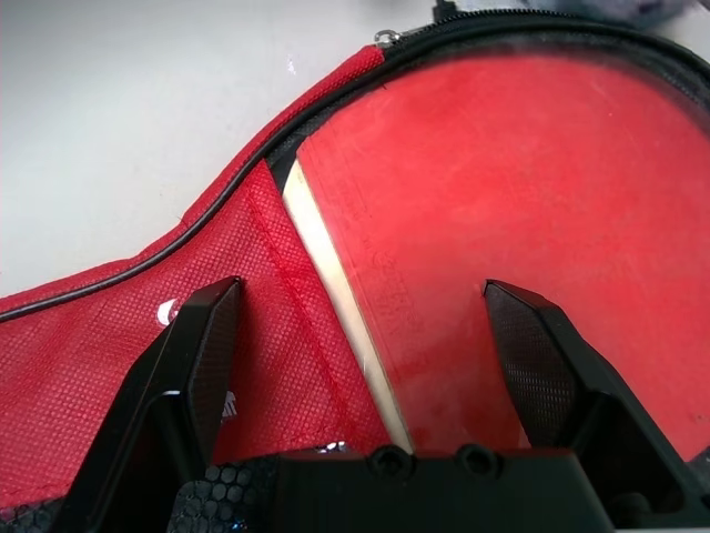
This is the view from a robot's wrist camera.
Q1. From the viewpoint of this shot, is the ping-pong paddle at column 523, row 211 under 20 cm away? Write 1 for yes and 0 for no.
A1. 1

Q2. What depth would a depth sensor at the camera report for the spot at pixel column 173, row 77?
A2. Roughly 17 cm

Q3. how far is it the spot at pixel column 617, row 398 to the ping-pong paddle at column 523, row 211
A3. Roughly 8 cm

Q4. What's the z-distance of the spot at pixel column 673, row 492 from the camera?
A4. Roughly 7 cm

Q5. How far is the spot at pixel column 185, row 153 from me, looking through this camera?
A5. Roughly 16 cm

